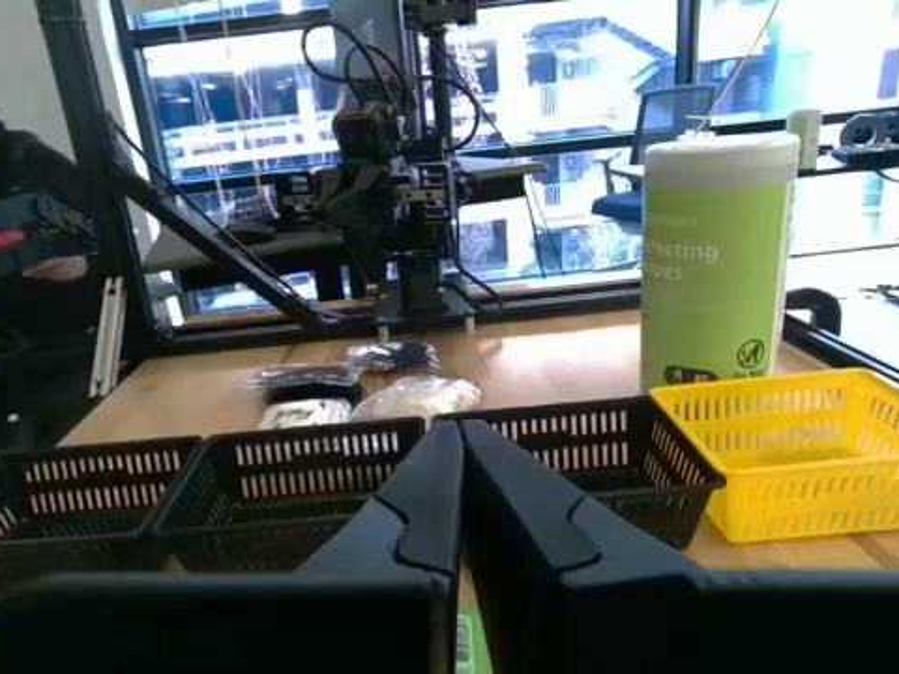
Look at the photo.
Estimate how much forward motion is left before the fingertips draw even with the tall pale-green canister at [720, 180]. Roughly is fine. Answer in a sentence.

Projected onto the approach axis, the distance from the fingertips to the tall pale-green canister comes to 34 cm.

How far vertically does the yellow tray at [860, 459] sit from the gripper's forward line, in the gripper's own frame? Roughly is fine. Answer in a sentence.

From the hand camera's perspective, the yellow tray is offset from the gripper centerline by 12 cm down.

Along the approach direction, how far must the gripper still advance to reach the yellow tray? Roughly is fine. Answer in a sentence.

The axial distance from the jaws to the yellow tray is 18 cm.

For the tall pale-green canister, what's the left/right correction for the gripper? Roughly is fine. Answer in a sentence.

Laterally, the tall pale-green canister lies away from the gripper tips by 20 cm right.

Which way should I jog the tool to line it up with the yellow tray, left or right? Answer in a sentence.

To reach the yellow tray, the hand has to go right.

